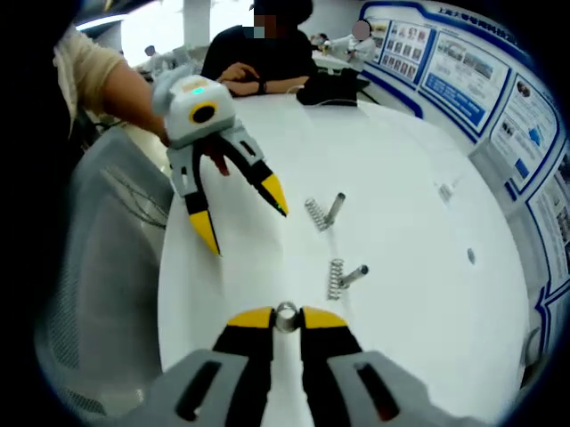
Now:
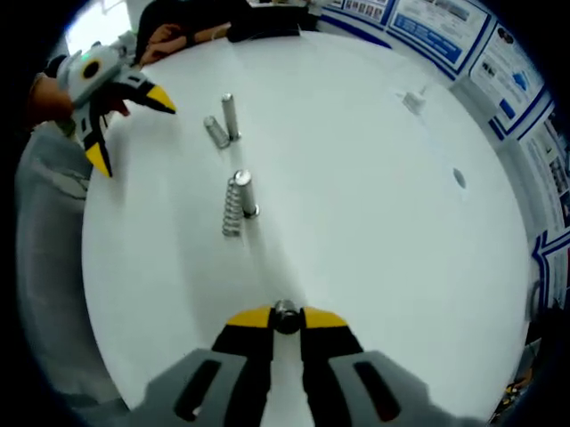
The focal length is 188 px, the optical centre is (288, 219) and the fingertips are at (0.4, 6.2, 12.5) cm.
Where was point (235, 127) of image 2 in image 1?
[336, 215]
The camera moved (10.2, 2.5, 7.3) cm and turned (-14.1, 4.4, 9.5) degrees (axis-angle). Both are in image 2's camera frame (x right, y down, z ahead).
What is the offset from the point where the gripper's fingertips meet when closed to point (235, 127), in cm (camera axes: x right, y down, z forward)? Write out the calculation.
In image 1: (336, 215)
Lens distortion: too large to triangulate
Estimated depth ~ 17.8 cm
Right of the camera ~ -5.6 cm
Down from the camera ~ -9.9 cm
From the fingertips = (right, down, depth) - fingertips = (-5.6, -9.9, 17.8) - (0.4, 6.2, 12.5) = (-6.0, -16.1, 5.3) cm
Between the fingers? no
